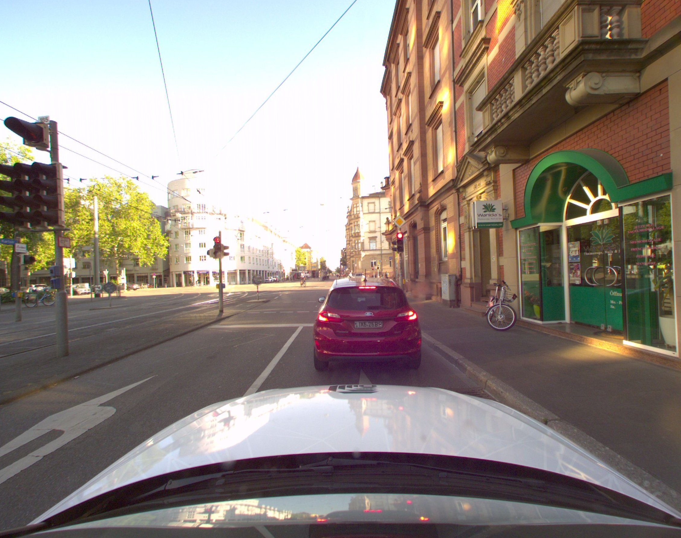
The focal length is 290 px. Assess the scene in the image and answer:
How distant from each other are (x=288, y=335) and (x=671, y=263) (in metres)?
7.01

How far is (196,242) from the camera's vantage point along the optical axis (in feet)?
208

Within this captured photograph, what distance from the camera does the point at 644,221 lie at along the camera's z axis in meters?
4.49

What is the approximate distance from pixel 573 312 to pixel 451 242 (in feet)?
19.0

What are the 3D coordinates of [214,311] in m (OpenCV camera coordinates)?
(-5.33, 1.81, 12.61)

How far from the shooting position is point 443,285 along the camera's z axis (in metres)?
11.6

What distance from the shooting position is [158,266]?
231ft

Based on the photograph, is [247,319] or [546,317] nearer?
[546,317]

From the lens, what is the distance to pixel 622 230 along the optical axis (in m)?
4.59

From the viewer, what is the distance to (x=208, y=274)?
66.8m

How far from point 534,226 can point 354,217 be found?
190 ft

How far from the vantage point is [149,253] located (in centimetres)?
5817

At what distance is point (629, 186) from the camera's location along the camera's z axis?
14.0ft

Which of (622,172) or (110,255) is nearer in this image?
(622,172)

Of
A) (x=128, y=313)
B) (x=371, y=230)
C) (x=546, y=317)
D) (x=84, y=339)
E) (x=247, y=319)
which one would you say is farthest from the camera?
(x=371, y=230)

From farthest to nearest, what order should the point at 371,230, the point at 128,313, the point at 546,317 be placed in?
1. the point at 371,230
2. the point at 128,313
3. the point at 546,317

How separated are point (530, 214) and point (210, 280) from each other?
65826 millimetres

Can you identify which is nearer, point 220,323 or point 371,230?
point 220,323

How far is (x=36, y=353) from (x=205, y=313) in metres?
6.24

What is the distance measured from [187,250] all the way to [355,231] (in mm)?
36153

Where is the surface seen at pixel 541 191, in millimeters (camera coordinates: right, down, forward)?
(4393, -1673, 6323)

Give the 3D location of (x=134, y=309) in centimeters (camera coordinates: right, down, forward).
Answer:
(-1048, 203, 1525)

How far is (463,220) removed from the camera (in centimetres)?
1047
